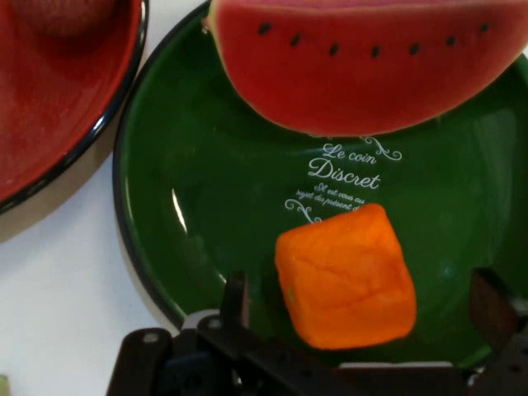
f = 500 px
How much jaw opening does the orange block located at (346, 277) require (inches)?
2.2 inches

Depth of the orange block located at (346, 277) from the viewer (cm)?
21.5 centimeters

